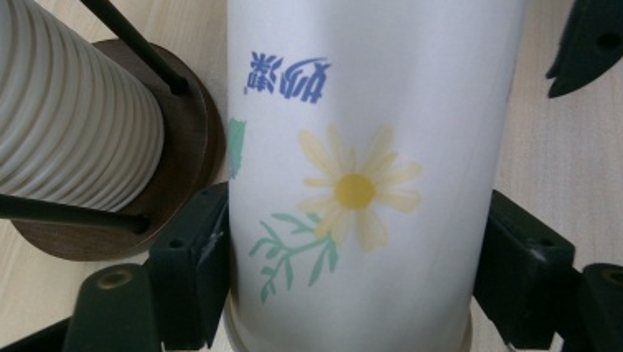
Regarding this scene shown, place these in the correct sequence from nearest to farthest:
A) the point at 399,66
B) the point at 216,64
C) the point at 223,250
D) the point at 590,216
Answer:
1. the point at 399,66
2. the point at 223,250
3. the point at 590,216
4. the point at 216,64

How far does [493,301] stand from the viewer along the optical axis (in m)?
0.069

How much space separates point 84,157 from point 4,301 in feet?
0.338

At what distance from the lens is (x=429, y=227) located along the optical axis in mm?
53

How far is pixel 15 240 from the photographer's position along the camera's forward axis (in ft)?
0.559

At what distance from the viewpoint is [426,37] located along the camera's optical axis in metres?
0.044

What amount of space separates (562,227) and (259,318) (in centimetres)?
13.3

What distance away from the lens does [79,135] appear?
115 mm

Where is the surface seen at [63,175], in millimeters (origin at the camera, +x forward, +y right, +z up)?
(116, -81, 0)

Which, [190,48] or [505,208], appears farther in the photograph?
[190,48]

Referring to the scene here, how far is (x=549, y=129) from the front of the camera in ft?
0.498

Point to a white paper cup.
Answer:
[356, 183]

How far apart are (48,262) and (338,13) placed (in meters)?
0.186

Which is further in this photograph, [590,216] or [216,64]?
[216,64]

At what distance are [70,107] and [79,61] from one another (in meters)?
0.017

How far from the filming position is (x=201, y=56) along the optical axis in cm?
18.2

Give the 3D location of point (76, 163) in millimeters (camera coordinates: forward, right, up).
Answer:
(118, -78, 4)

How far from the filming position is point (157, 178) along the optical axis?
156 mm
